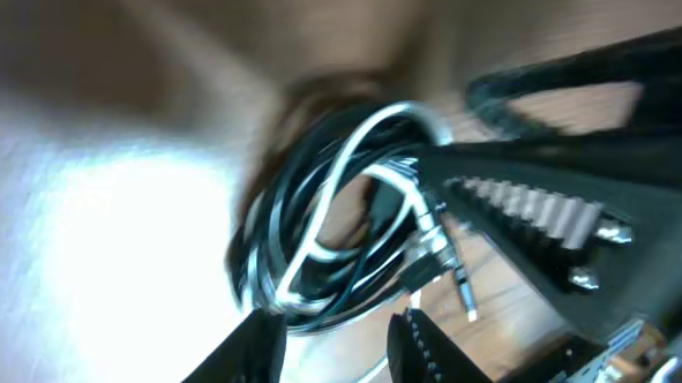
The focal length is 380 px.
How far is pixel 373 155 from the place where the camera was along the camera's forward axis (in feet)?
0.49

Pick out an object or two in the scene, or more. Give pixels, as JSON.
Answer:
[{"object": "cables", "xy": [334, 225]}]

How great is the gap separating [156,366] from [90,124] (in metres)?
0.10

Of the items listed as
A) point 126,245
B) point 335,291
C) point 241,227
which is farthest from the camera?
point 335,291

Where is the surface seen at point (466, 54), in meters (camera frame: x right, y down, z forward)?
(0.058, -0.063, 0.173)

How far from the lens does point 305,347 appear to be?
199mm

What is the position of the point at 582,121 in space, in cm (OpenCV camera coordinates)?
(15.8, -4.6, 24.5)

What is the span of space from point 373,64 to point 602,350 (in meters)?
0.43

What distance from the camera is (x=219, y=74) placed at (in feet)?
0.40

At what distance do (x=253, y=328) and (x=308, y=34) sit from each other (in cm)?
9.9

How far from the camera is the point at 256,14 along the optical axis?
121 mm

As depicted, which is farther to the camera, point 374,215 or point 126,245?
point 374,215

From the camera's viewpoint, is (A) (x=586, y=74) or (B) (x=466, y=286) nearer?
(A) (x=586, y=74)

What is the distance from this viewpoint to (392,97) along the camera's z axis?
0.529 ft

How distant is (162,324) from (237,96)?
3.78 inches

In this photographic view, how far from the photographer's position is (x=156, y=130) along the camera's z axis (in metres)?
0.12

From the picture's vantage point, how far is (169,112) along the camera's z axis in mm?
119

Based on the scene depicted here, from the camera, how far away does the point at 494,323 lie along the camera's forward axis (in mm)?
306
